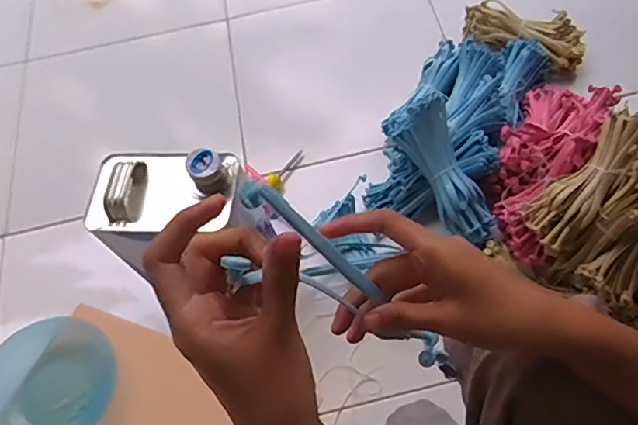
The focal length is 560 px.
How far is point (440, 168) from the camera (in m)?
0.787
